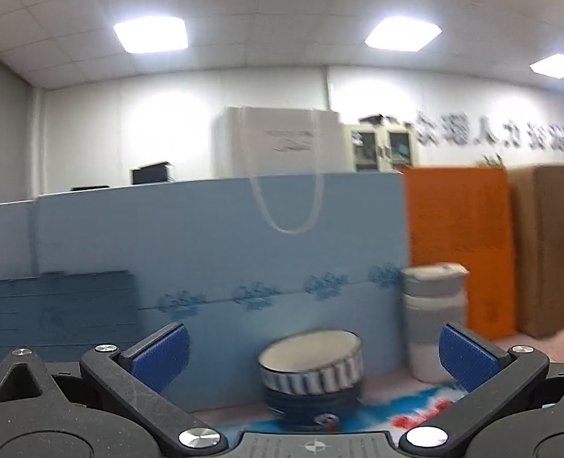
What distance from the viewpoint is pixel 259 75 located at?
13.307 ft

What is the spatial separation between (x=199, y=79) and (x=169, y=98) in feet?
1.301

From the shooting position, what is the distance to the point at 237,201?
1.444 feet

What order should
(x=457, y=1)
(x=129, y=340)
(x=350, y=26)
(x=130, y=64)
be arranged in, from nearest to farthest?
(x=129, y=340)
(x=457, y=1)
(x=350, y=26)
(x=130, y=64)

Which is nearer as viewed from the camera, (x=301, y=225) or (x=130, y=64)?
(x=301, y=225)

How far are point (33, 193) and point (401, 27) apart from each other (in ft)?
13.410

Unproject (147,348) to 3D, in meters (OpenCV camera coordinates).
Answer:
(-0.040, 0.035, 0.106)

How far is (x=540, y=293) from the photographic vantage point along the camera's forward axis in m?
0.495

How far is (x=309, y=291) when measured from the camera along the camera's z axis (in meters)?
0.460

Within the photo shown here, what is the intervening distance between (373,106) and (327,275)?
4099mm

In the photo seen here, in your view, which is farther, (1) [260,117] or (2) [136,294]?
(1) [260,117]

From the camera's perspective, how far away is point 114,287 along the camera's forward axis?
1.268ft

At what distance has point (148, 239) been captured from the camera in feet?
1.359

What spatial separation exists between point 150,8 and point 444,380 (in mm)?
3121

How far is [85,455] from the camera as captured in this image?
4.8cm

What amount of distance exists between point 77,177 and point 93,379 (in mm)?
4342

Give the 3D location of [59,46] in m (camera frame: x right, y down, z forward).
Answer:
(-2.053, -1.647, 2.801)

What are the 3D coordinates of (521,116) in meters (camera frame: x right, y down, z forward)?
(3.273, -1.589, 4.439)

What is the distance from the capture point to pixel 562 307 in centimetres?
49.1

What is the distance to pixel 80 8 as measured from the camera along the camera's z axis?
2302 millimetres

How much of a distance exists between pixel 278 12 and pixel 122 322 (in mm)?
3149

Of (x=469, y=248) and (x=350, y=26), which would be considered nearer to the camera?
(x=469, y=248)

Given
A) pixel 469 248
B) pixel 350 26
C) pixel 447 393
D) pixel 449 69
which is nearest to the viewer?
pixel 447 393
